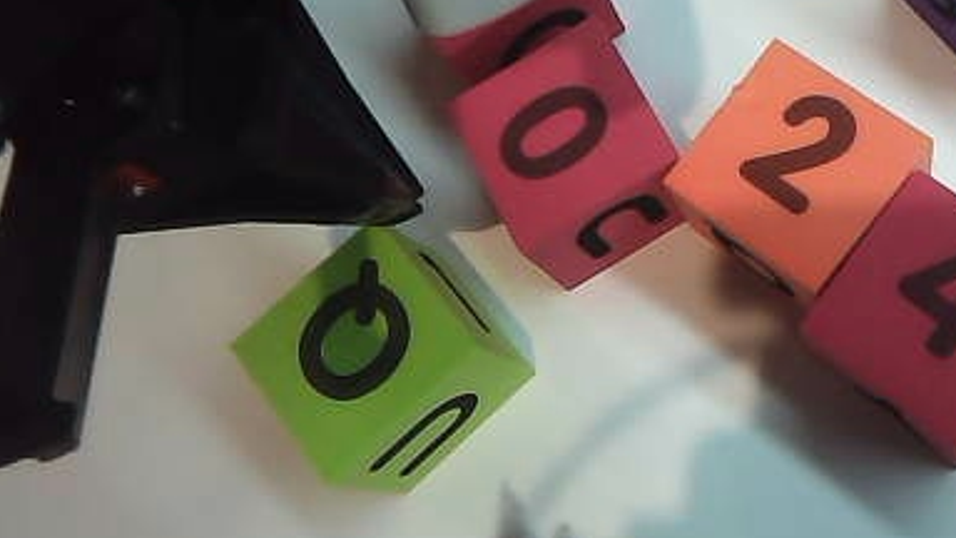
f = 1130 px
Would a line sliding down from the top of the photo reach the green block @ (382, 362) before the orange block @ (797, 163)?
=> no
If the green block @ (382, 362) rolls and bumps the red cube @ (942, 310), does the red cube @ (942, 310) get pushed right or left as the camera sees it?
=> right
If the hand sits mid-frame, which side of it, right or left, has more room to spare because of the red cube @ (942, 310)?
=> left
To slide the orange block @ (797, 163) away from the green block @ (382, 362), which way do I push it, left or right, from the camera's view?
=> right
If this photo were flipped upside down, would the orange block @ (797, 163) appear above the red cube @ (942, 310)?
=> no
